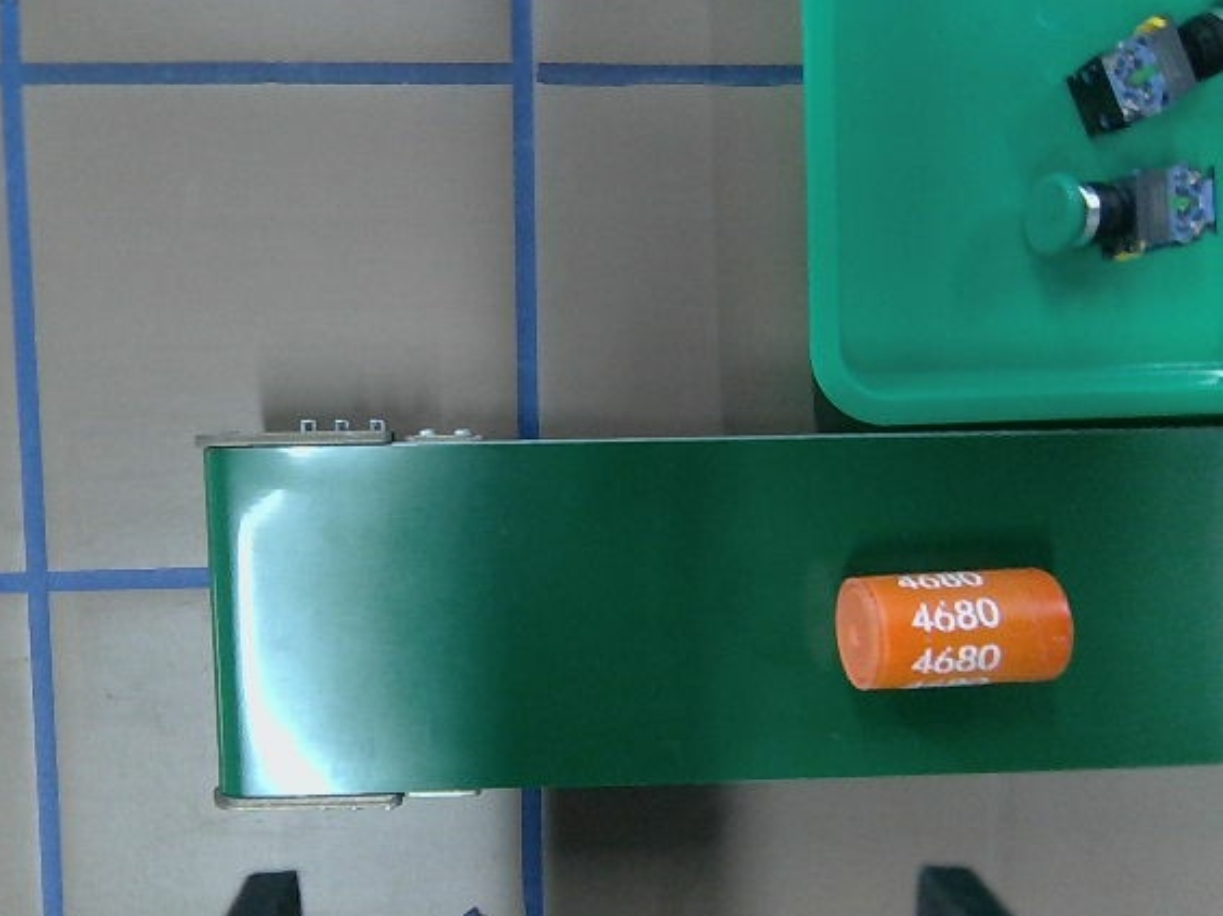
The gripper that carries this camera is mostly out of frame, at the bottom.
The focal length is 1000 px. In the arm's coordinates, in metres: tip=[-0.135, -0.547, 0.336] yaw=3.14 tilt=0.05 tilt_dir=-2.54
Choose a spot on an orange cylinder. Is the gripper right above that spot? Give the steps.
Orange cylinder: pixel (990, 624)
Going straight down, the gripper lands at: (540, 607)
Error right in the image ≈ 0.180 m
Error up in the image ≈ -0.006 m
Image right, in the arm's axes = (cos(yaw), sin(yaw)) = (cos(3.14), sin(3.14)) = (-1.000, 0.002)
Image up, in the arm's axes = (-sin(yaw), cos(yaw)) = (-0.002, -1.000)
Move = error right * image right + error up * image up = 0.180 * (-1.000, 0.002) + (-0.006) * (-0.002, -1.000) = (-0.180, 0.006) m
Goal = tip + move = (-0.135, -0.547) + (-0.180, 0.006) = (-0.315, -0.541) m
Length of the move = sqrt((-0.180)^2 + 0.006^2) = 0.180 m
Lined up (within 0.02 m)? 0.180 >= 0.02, so no
